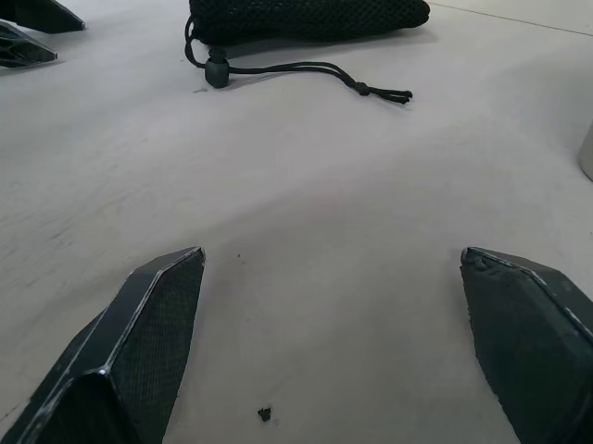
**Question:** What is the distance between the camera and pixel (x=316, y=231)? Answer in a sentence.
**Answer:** The distance from the camera to pixel (x=316, y=231) is 5 inches.

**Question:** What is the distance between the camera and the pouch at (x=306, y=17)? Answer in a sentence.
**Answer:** The distance from the camera to the pouch at (x=306, y=17) is 9 inches.

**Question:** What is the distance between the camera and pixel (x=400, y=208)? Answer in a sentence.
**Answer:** The distance from the camera to pixel (x=400, y=208) is 5 inches.

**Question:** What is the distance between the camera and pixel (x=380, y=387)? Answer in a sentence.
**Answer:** The distance from the camera to pixel (x=380, y=387) is 3 inches.

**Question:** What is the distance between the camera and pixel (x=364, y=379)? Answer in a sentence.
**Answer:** The distance from the camera to pixel (x=364, y=379) is 3 inches.

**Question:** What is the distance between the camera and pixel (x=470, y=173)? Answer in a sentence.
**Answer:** The distance from the camera to pixel (x=470, y=173) is 5 inches.

